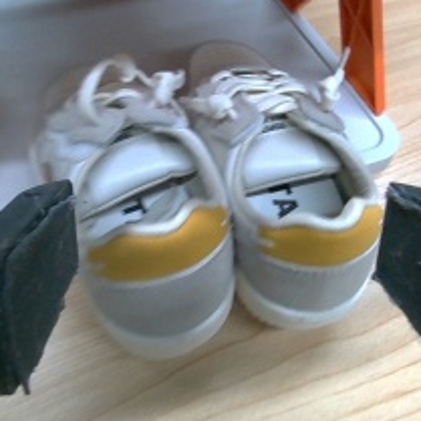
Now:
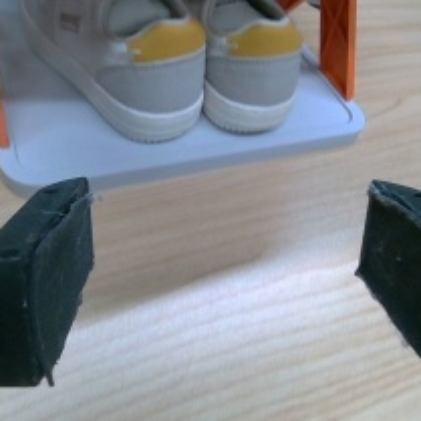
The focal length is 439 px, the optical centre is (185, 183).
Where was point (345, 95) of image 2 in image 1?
[374, 108]
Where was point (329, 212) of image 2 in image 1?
hidden
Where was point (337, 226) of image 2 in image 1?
hidden
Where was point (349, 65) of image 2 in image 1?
[377, 71]
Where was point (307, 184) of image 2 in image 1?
hidden
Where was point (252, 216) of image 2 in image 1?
hidden
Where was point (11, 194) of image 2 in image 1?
out of view
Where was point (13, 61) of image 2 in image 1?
out of view
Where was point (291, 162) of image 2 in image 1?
hidden
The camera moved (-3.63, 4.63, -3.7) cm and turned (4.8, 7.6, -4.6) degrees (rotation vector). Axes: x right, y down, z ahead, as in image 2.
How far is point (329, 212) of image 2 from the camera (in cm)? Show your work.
In image 1: hidden, so can't triangulate
Depth ≈ 26.1 cm
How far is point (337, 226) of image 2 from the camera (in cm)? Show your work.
In image 1: hidden, so can't triangulate
Depth ≈ 25.6 cm
